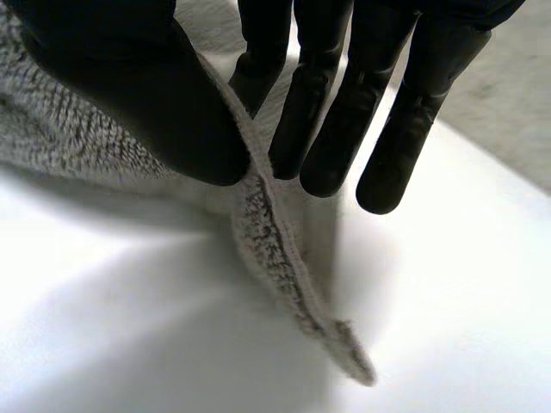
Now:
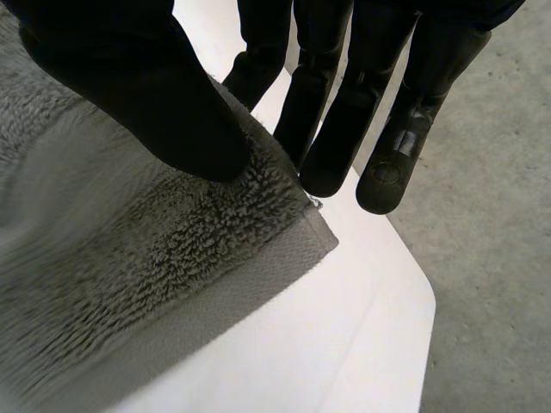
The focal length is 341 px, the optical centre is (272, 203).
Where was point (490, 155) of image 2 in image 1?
out of view
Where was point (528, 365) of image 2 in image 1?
out of view
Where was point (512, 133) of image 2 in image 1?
out of view
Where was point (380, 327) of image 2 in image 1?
out of view
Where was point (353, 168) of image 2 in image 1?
[533, 186]
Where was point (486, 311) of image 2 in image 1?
out of view
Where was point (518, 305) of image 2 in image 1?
out of view
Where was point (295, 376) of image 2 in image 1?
out of view
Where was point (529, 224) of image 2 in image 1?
out of view
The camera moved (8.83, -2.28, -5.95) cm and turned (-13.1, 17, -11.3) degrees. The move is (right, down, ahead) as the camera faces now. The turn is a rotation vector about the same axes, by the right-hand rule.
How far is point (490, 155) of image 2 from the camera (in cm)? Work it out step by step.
In image 1: out of view, so can't triangulate
Estimated depth ≈ 54.4 cm
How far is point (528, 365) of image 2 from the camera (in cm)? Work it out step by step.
In image 1: out of view, so can't triangulate
Estimated depth ≈ 60.4 cm
